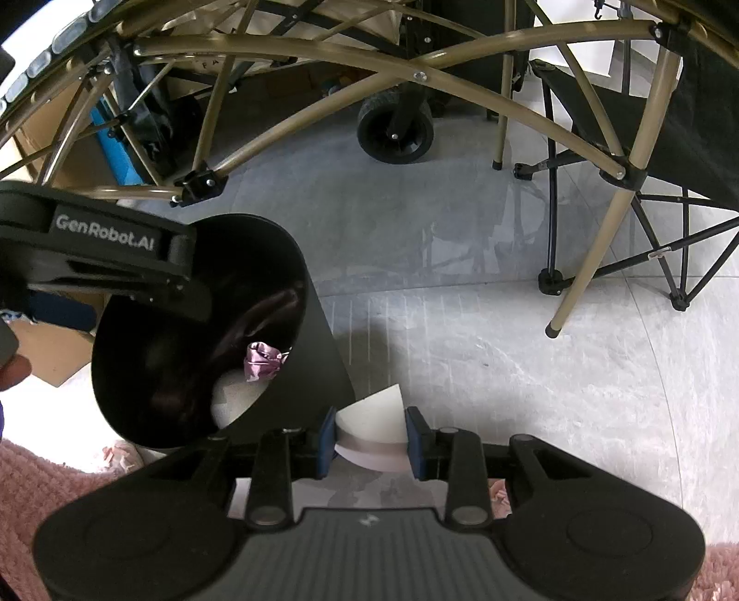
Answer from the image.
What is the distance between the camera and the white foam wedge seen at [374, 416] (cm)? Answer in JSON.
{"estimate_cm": 12.9}
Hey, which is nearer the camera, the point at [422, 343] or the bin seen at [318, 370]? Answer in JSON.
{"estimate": "bin seen at [318, 370]"}
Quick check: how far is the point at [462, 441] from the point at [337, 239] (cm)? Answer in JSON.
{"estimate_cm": 58.1}
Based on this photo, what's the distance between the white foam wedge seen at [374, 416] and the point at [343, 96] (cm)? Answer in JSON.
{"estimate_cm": 21.4}
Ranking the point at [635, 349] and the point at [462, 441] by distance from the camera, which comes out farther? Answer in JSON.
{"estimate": "point at [635, 349]"}
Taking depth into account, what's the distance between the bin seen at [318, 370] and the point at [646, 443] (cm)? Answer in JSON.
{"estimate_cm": 49.9}
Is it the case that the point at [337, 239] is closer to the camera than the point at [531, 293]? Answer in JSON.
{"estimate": false}
